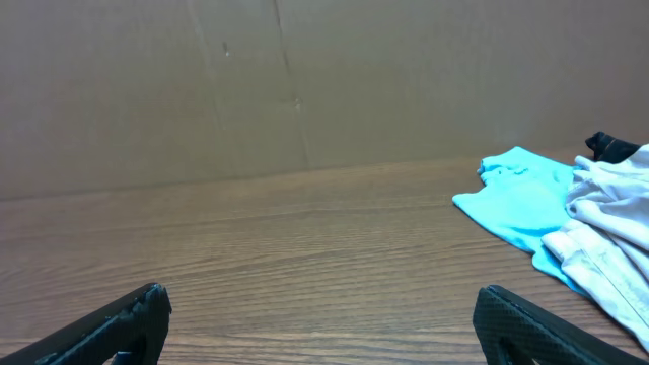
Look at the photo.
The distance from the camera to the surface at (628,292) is 26.5 cm.
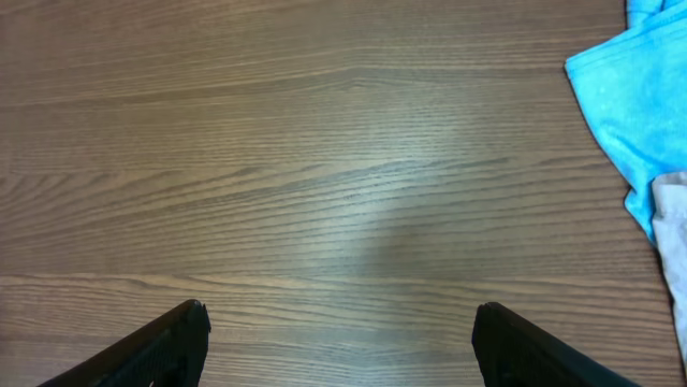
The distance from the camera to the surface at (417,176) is 35.8 cm.
